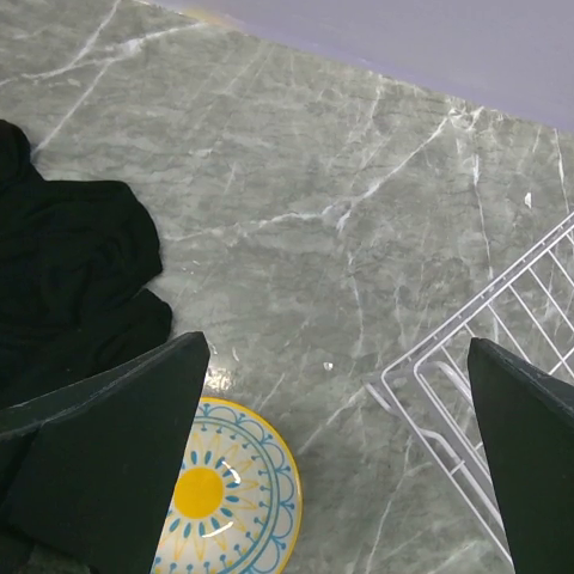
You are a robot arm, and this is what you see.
If this photo were flipped horizontally, which side would the black cloth at (67,250) be on, right or left?
right
A person stands in front of the camera, facing it. Which of their hands, right or left, is nearer to the black cloth at (67,250)?
right
